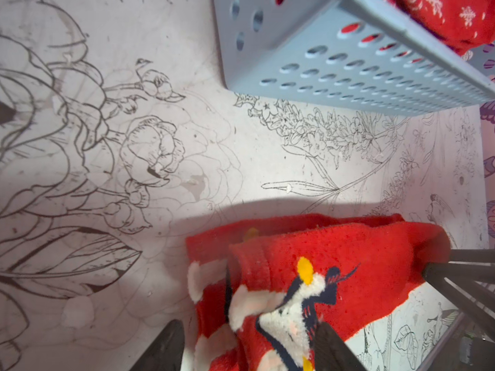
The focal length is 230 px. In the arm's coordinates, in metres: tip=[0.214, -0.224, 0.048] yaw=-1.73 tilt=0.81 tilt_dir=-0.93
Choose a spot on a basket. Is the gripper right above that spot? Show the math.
Basket: pixel (348, 54)
Where the gripper would land: (237, 325)
Error right in the picture ≈ 0.036 m
Error up in the picture ≈ 0.112 m
Picture right, in the arm's axes = (cos(yaw), sin(yaw)) = (cos(-1.73), sin(-1.73)) = (-0.159, -0.987)
Picture up, in the arm's axes = (-sin(yaw), cos(yaw)) = (0.987, -0.159)
Move = error right × picture right + error up × picture up = 0.036 × (-0.159, -0.987) + 0.112 × (0.987, -0.159) = (0.105, -0.053) m
New position = tip + move = (0.214, -0.224) + (0.105, -0.053) = (0.319, -0.277) m
Distance to move = √(0.105² + (-0.053)²) = 0.118 m
Lined up (within 0.02 m)? 0.118 ≥ 0.02, so no
